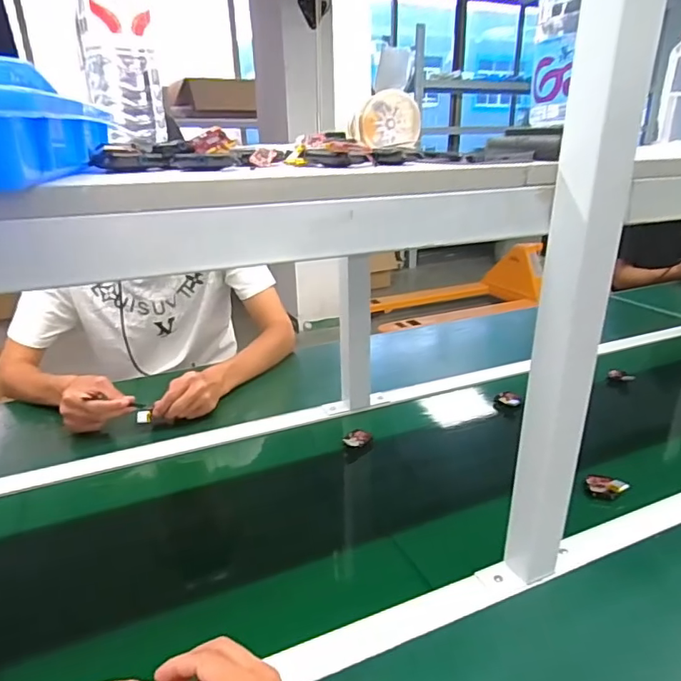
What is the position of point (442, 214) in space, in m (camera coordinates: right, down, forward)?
(0.078, -0.095, 0.405)

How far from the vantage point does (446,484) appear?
2.974 ft

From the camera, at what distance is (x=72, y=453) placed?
0.84m

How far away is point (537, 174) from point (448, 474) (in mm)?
606

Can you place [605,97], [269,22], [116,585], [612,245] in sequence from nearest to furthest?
[605,97] < [612,245] < [116,585] < [269,22]

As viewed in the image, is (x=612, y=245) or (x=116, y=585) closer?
(x=612, y=245)

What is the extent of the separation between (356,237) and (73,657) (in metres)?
0.48

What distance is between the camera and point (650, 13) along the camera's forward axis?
36.9 centimetres

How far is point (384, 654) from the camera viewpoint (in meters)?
0.47

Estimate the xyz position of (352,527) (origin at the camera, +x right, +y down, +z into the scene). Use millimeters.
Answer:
(23, 350, 962)

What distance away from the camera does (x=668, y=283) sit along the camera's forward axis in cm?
147.6

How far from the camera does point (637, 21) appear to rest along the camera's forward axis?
1.204 feet

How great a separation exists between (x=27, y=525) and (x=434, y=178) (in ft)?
2.15

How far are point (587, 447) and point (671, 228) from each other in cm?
82.4

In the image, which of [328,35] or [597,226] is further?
[328,35]

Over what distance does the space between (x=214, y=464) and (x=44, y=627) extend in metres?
0.61

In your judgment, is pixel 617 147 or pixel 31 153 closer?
pixel 31 153

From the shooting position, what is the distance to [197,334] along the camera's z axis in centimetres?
112.5

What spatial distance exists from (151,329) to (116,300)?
0.09m

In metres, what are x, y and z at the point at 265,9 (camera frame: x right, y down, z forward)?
(-0.340, -1.499, 2.521)

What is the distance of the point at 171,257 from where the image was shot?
333 millimetres

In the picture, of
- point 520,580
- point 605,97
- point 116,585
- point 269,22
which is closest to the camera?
point 605,97

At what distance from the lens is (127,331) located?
1.06 meters
